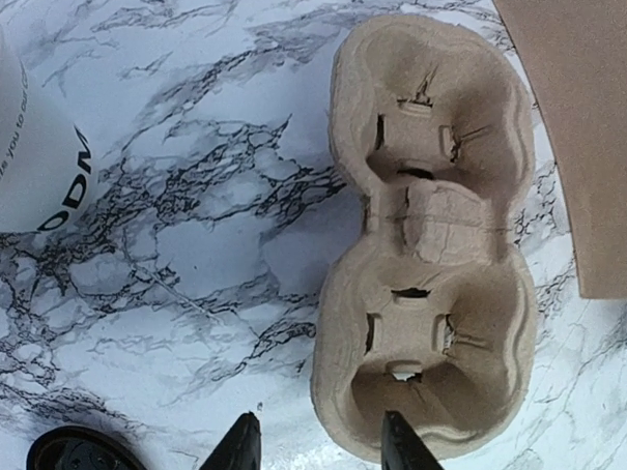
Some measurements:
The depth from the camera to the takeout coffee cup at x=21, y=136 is 0.095 m.
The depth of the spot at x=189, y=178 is 0.182 m.
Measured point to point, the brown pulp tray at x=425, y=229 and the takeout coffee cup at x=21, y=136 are 0.160 m apart.
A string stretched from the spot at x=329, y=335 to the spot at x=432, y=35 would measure 0.152 m.
